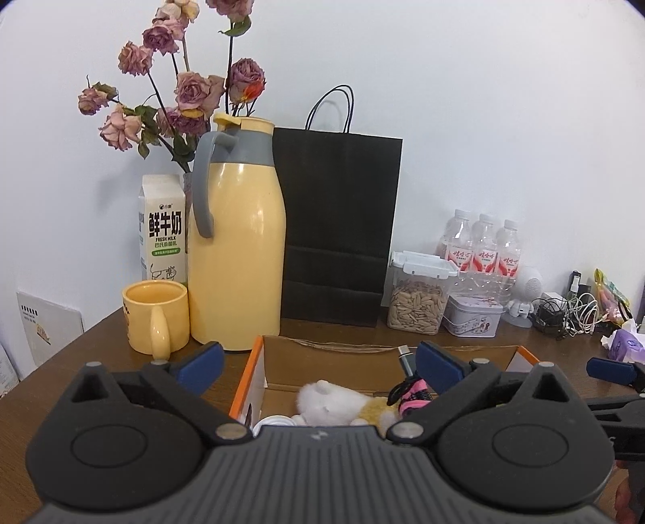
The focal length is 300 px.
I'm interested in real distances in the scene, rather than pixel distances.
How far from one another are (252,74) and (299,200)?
0.738ft

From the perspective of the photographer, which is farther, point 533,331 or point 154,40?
point 533,331

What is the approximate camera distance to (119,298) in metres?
0.672

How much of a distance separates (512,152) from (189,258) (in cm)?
68.2

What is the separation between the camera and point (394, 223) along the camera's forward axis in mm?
603

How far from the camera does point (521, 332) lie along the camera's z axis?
544 millimetres

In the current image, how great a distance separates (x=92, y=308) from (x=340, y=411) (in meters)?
0.812

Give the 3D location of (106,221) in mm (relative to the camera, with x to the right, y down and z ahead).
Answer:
(-544, -123, 620)

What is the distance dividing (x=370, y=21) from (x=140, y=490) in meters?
0.742

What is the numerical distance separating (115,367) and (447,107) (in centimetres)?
74.3

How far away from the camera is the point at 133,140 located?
1.250 ft

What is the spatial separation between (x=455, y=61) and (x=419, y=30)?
107mm

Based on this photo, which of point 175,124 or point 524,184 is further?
point 524,184

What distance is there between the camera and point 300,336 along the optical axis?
0.474 m

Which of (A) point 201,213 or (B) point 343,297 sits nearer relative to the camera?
(A) point 201,213

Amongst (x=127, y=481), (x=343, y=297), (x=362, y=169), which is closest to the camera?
(x=127, y=481)

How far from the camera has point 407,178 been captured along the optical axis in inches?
22.70

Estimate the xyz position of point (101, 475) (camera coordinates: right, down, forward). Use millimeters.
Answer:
(-42, 40, 36)

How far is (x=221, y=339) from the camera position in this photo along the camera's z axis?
388mm

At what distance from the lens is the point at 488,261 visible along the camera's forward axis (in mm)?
562

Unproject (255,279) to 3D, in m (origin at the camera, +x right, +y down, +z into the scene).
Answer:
(-0.084, 0.012, 0.386)

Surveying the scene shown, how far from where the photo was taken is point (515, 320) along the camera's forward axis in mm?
586

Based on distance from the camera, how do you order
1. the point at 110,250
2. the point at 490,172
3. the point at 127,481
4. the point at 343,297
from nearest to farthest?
the point at 127,481 < the point at 343,297 < the point at 490,172 < the point at 110,250
